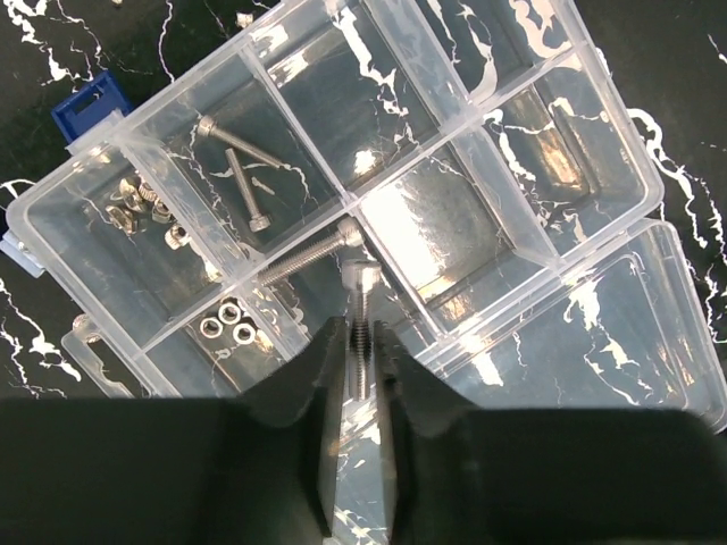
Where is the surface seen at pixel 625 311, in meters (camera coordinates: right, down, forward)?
(0.125, 0.017, 0.211)

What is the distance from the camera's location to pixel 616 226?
168mm

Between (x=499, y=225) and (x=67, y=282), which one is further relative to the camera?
(x=499, y=225)

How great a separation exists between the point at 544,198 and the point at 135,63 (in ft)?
0.595

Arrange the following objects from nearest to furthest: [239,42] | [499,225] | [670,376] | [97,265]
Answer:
[239,42], [97,265], [499,225], [670,376]

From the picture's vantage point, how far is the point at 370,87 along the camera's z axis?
184 millimetres

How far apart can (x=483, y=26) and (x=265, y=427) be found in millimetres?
193

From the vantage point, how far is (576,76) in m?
0.190

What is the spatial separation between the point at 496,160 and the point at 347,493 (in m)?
0.176

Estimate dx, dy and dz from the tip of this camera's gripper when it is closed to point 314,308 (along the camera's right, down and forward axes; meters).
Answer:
(-0.021, -0.005, 0.052)

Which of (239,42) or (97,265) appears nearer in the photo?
(239,42)

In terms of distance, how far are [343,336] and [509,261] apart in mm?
106

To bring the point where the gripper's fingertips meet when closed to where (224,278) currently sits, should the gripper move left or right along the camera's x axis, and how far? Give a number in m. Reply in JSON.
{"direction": "left", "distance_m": 0.056}

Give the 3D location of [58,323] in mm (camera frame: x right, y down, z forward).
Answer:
(-135, 20, 193)

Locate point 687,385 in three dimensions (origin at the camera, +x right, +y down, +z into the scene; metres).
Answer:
(0.166, 0.056, 0.225)

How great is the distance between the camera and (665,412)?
34mm

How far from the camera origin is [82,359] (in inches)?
7.77

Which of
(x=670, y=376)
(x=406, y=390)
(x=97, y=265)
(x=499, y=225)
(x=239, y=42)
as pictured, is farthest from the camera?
(x=670, y=376)

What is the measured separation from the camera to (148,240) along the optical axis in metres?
0.188

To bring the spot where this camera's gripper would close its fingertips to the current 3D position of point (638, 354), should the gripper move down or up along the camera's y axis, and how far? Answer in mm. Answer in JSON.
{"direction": "down", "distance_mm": 20}

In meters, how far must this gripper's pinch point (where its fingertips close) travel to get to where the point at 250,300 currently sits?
0.066

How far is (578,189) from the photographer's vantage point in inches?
7.87

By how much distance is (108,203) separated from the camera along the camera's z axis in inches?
7.23

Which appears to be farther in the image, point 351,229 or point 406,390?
point 351,229

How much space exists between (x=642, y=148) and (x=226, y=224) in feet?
0.538

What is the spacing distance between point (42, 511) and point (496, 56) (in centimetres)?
20.5

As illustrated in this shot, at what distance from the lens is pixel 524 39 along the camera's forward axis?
0.606 ft
